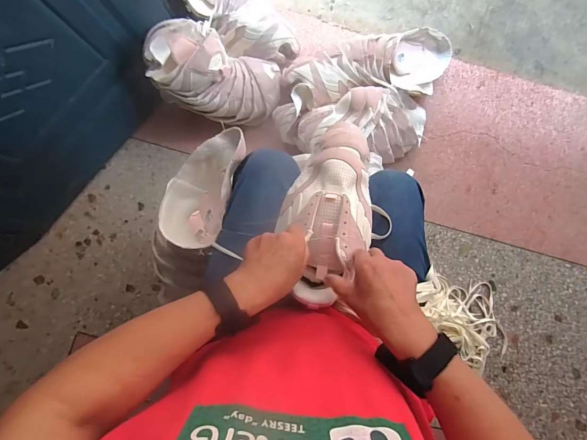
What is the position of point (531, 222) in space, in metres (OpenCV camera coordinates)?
(0.714, 0.009, 0.936)

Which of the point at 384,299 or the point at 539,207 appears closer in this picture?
the point at 384,299

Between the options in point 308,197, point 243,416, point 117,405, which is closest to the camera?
point 243,416

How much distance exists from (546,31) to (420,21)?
48.2 centimetres

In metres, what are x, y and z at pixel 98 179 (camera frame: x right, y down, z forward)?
(-0.533, -0.113, 0.996)

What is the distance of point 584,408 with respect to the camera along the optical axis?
91.5 cm

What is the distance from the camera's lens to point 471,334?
894 millimetres

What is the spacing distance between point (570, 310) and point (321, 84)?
3.205 feet

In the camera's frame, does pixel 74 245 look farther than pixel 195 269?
Yes

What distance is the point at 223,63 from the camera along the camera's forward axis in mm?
843

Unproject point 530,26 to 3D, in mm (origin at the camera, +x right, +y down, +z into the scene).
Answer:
(832, -680, 1095)

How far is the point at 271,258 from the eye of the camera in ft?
1.311

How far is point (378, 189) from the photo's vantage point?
51.7 centimetres

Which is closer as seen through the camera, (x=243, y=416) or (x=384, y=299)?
(x=243, y=416)

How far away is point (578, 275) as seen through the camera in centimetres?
92.3

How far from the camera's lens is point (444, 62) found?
95.8 centimetres

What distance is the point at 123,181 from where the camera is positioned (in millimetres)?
991

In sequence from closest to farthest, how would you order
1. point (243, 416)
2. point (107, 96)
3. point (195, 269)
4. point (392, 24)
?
1. point (243, 416)
2. point (195, 269)
3. point (107, 96)
4. point (392, 24)

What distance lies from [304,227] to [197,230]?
1.094 feet

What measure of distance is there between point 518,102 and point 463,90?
18.8 cm

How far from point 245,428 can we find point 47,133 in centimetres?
79.0

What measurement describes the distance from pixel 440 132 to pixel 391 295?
773 millimetres

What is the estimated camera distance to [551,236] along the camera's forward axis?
928 millimetres
